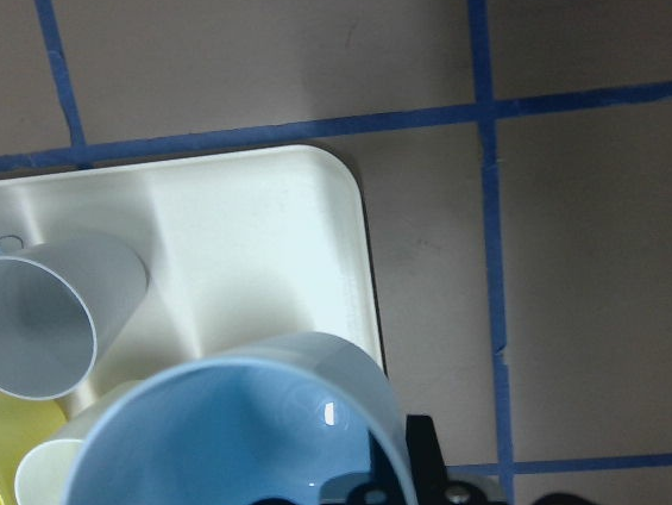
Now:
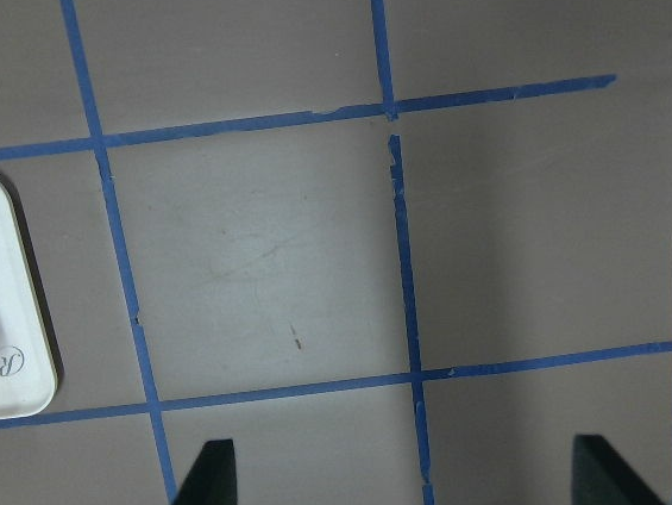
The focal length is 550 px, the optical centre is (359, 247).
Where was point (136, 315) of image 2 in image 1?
[498, 349]
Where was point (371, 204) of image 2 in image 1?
out of view
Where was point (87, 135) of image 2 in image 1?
[473, 100]
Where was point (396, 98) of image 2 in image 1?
out of view
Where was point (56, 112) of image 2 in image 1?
[433, 65]
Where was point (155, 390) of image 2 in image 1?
[506, 446]
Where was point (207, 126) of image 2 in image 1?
[652, 87]
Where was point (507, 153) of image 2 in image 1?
out of view
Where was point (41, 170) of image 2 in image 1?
[398, 150]
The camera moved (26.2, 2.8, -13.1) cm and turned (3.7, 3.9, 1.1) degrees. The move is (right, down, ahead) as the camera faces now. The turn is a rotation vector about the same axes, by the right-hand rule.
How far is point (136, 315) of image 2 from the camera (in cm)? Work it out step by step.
Same point in image 1: (498, 349)
Lens distortion: small
Corrected for the turn = (498, 349) rotated by (-3.7, -3.9, -1.1) degrees = (463, 382)
Disparity in x = 463 - 136 = 327 px
Pixels from centre = 463 - 359 = 104 px
Depth = (focal length * move right - pixels from centre * move ahead) / disparity = (550 * 26.2 - 104 * (-13.1)) / 327 = (14410 - (-1362.4)) / 327 = 15772.4 / 327 = 48.2 cm
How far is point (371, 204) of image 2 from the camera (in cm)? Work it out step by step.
Same point in image 1: out of view, so can't triangulate
Depth by eye ~ 46.5 cm
